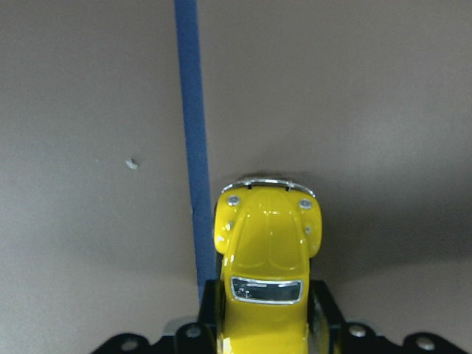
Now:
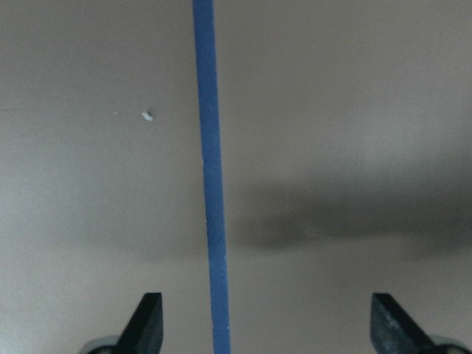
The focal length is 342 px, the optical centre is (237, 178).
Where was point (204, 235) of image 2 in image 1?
[194, 286]
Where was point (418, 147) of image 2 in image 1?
[417, 193]
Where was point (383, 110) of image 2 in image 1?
[380, 156]
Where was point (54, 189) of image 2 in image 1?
[33, 240]
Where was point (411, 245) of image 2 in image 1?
[410, 293]
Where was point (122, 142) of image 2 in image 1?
[105, 191]
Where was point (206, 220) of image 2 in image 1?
[196, 271]
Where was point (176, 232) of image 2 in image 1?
[164, 283]
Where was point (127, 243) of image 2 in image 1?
[113, 294]
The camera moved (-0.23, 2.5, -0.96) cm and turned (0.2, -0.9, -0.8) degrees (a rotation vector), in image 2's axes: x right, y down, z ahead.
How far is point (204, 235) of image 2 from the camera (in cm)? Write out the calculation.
Same point in image 1: (194, 286)
Lens distortion: small
With the camera's turn undone = (194, 286) rotated by (-0.2, 0.9, 0.8) degrees = (198, 287)
Parallax in y = 287 - 235 = 52 px
Pixels from centre = 287 - 178 = 109 px
Depth = (focal length * move down - pixels from centre * move ahead) / parallax = (342 * 2.5 - 109 * (-0.96)) / 52 = (855 - (-104.64)) / 52 = 959.64 / 52 = 18.5 cm
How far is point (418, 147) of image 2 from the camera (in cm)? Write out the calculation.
Same point in image 1: (417, 193)
Lens distortion: small
With the camera's turn undone = (417, 193) rotated by (-0.2, 0.9, 0.8) degrees = (424, 197)
Parallax in y = 197 - 147 = 50 px
Pixels from centre = 197 - 178 = 19 px
Depth = (focal length * move down - pixels from centre * move ahead) / parallax = (342 * 2.5 - 19 * (-0.96)) / 50 = (855 - (-18.24)) / 50 = 873.24 / 50 = 17.5 cm
